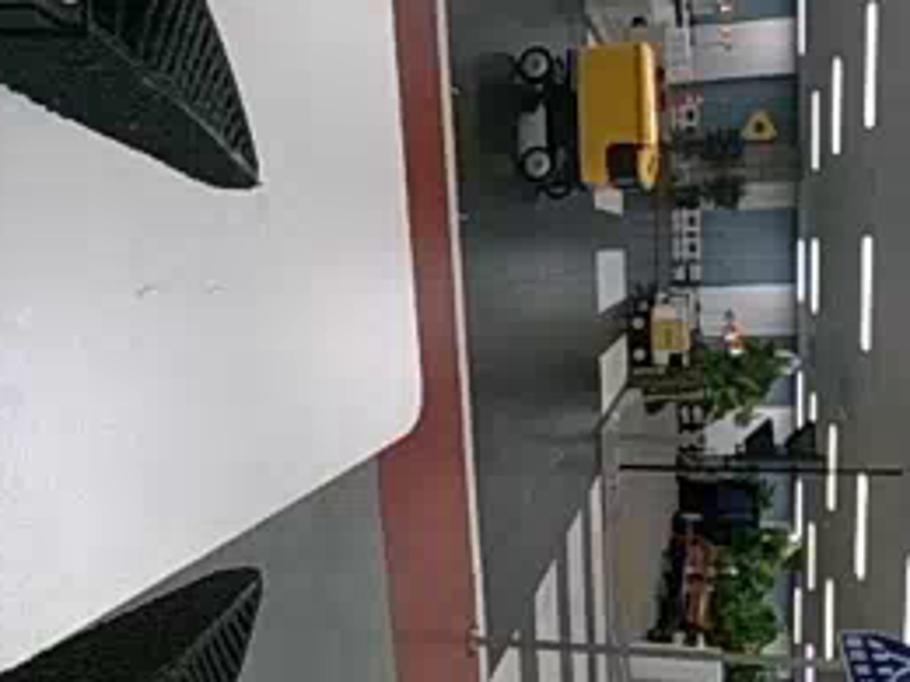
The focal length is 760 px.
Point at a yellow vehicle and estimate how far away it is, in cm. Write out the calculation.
Pixel: (614, 68)
Edge pixels: (617, 43), (617, 187)
Apparent size = 187 − 43 = 144 px
Real size ≈ 74.5 cm
Depth = focal length × real size / apparent size = 760 × 74.5 / 144 = 393.2 cm
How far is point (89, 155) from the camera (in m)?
0.33
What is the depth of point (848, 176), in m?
9.54
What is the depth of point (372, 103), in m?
0.59
